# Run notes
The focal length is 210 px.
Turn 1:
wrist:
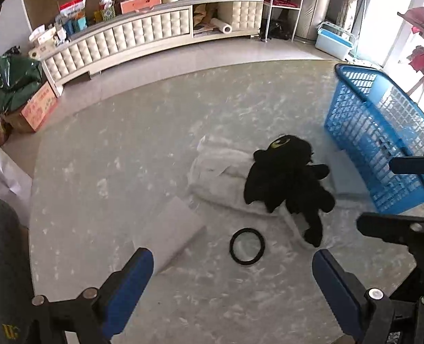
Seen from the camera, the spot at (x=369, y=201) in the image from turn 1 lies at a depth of 26.8 centimeters.
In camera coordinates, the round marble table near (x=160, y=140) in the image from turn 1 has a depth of 35.0 centimeters.
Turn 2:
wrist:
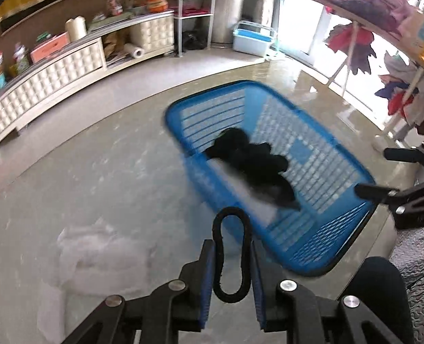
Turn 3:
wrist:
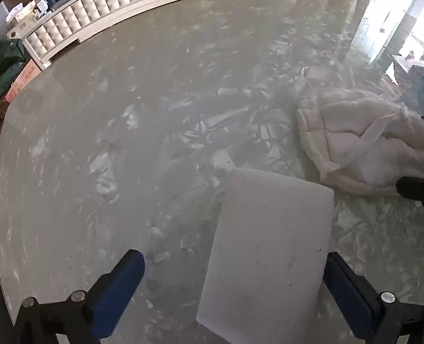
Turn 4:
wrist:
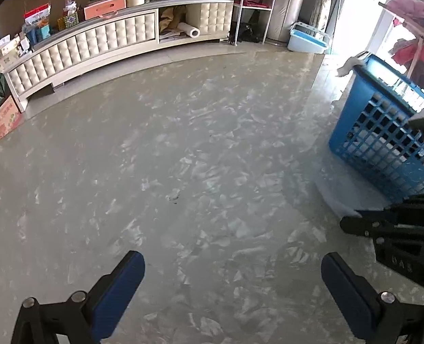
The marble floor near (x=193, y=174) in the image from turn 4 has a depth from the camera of 22.4 centimeters.
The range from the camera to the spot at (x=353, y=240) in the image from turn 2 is 15.9 centimeters.
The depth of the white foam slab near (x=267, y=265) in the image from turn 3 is 8.6 centimeters.
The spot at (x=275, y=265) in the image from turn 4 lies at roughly 16.9 centimeters from the camera.
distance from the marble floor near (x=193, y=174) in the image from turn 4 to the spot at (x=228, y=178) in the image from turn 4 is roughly 3.7 centimeters
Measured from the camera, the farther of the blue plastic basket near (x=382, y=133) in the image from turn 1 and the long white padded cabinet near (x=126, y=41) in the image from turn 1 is the long white padded cabinet.
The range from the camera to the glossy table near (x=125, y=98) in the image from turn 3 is 16.1 centimeters.
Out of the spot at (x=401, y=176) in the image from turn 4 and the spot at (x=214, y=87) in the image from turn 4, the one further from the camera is the spot at (x=214, y=87) in the image from turn 4.
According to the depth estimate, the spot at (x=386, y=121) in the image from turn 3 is 10.1 centimeters from the camera.
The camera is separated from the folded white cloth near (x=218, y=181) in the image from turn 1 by 29.4 centimeters.
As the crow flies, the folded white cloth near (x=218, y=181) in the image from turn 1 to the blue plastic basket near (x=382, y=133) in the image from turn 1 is 24.4 centimeters.
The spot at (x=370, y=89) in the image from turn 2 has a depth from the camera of 127.8 centimeters.
